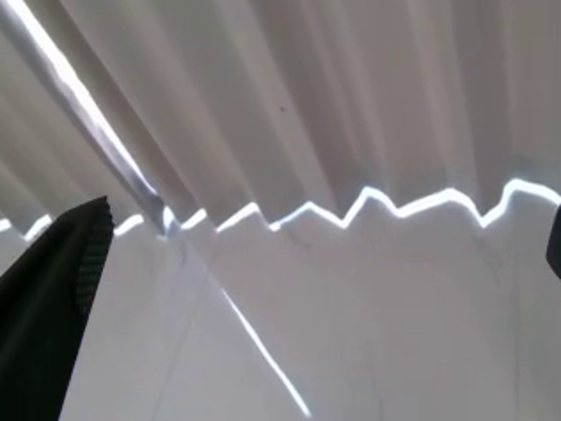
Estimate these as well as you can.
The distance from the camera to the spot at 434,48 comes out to 1.06 m.
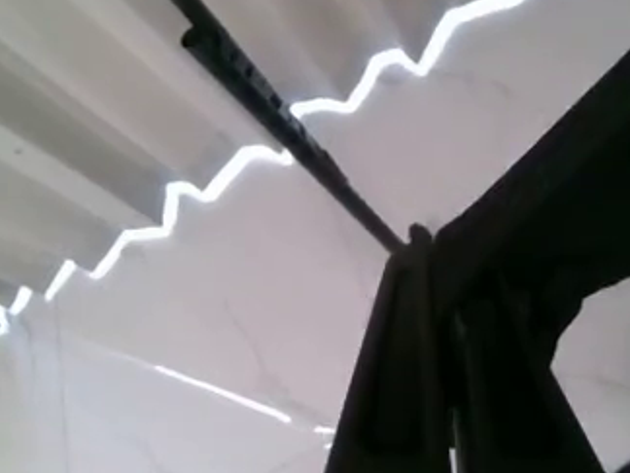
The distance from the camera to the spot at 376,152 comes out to 1.34 m.
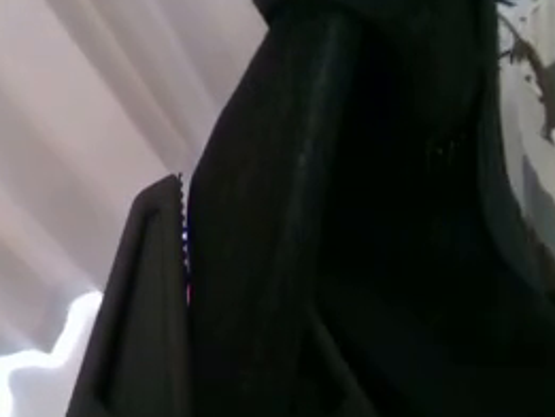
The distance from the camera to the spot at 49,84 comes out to 1.24 m.
